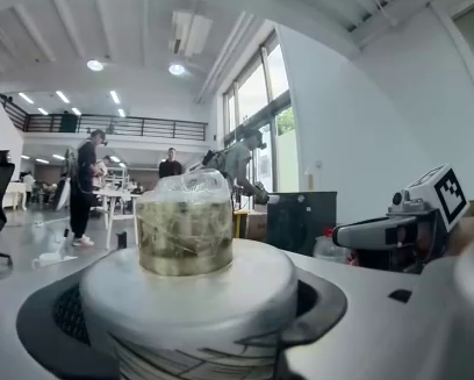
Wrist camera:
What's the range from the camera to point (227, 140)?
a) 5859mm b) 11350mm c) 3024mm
a) 5859mm
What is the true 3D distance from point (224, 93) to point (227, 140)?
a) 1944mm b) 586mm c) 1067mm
a) 1944mm
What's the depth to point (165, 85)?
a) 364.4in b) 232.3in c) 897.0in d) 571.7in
b) 232.3in
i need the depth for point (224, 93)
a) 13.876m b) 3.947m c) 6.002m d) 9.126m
c) 6.002m
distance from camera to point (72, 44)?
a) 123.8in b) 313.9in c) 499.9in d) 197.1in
a) 123.8in
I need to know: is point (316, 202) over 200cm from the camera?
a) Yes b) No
b) No
